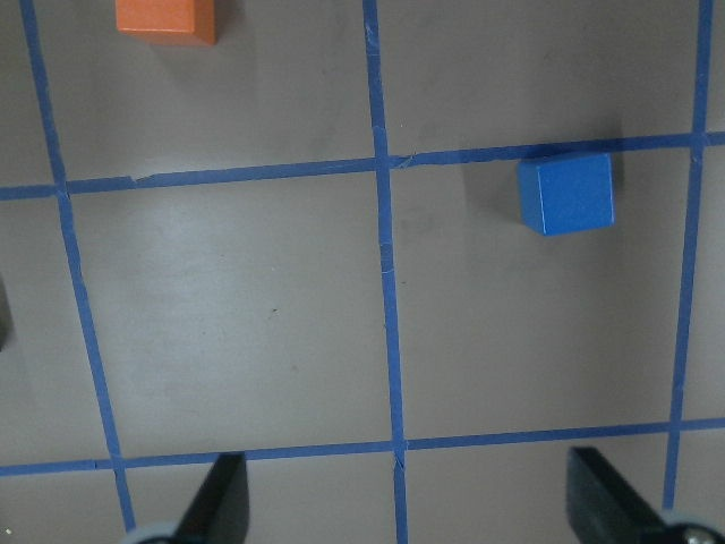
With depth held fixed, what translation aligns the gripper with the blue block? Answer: right 4.7 inches; up 3.6 inches
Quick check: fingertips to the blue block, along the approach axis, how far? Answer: 7.9 inches
